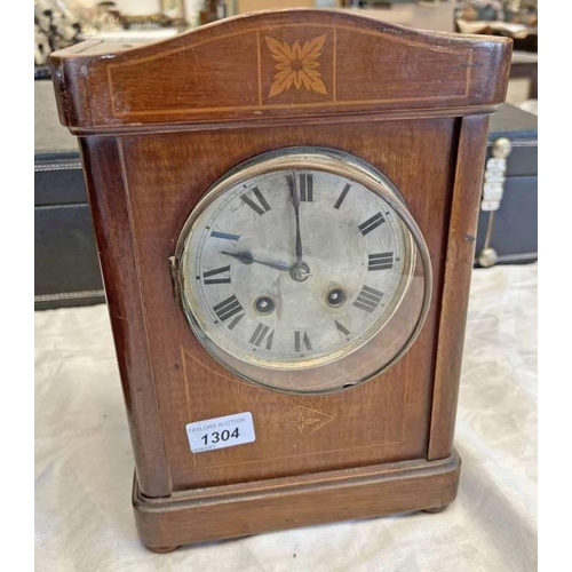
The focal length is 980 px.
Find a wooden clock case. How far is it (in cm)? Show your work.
Pixel: (161, 183)
Edges: (276, 526), (280, 14)
Size in the image = sqrt((280 - 276)**2 + (526 - 14)**2) = 512 px
Real size ~ 28.5 cm
Depth = focal length * real size / size in the image = 980 * 28.5 / 512 = 54.6 cm
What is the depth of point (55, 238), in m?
0.88
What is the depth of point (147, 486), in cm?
60.2
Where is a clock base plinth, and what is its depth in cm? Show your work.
Pixel: (293, 502)
Edges: (137, 525), (458, 477)
Size in the image = sqrt((458 - 137)**2 + (525 - 477)**2) = 325 px
Real size ~ 20.6 cm
Depth = focal length * real size / size in the image = 980 * 20.6 / 325 = 62.1 cm
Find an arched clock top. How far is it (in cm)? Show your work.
Pixel: (278, 71)
Edges: (55, 81), (508, 61)
Size in the image = sqrt((508 - 55)**2 + (81 - 61)**2) = 453 px
Real size ~ 23.5 cm
Depth = focal length * real size / size in the image = 980 * 23.5 / 453 = 50.8 cm
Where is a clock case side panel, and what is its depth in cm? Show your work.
Pixel: (127, 309)
Edges: (96, 137), (158, 494)
Size in the image = sqrt((158 - 96)**2 + (494 - 137)**2) = 362 px
Real size ~ 20.5 cm
Depth = focal length * real size / size in the image = 980 * 20.5 / 362 = 55.5 cm
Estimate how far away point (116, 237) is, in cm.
53.6
